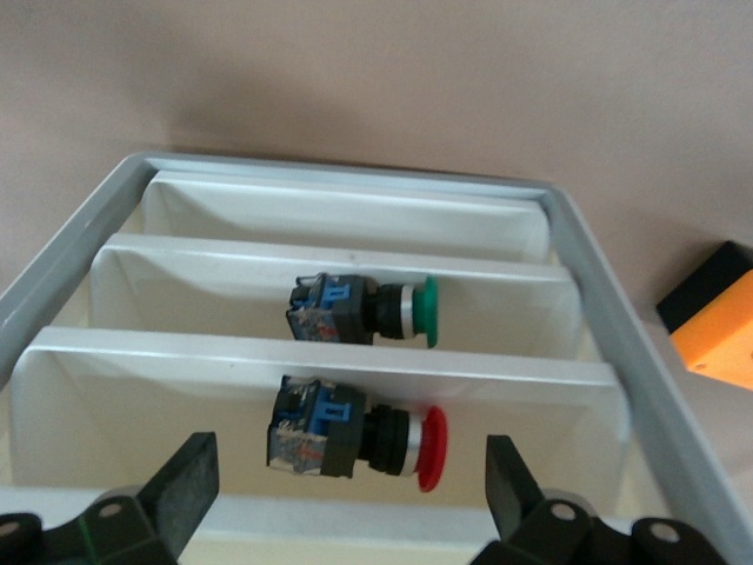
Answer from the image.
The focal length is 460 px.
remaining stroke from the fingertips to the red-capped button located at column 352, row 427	3.1 cm
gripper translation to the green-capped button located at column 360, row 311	0.0 cm right; 4.4 cm up; 7.4 cm forward
